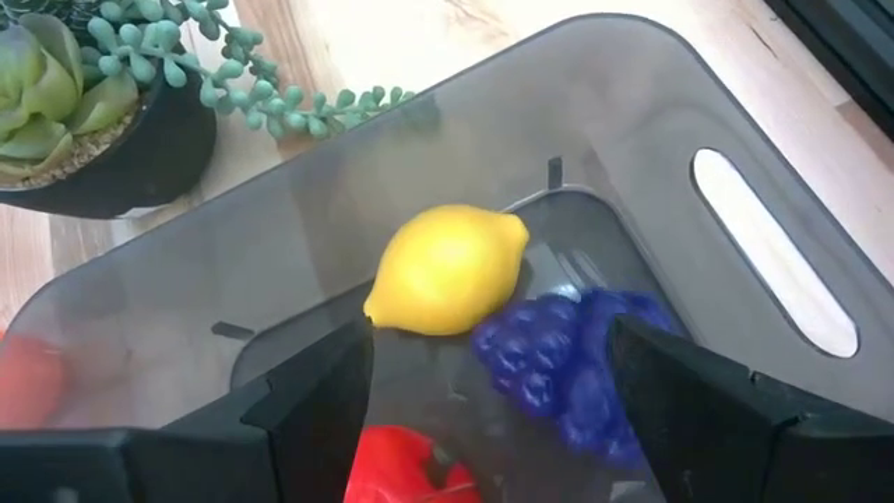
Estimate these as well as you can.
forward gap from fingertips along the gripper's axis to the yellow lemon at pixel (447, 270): 3.5 cm
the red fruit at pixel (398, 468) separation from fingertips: 4.9 cm
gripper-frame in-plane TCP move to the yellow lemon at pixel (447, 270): Left: 1.1 cm; up: 0.1 cm
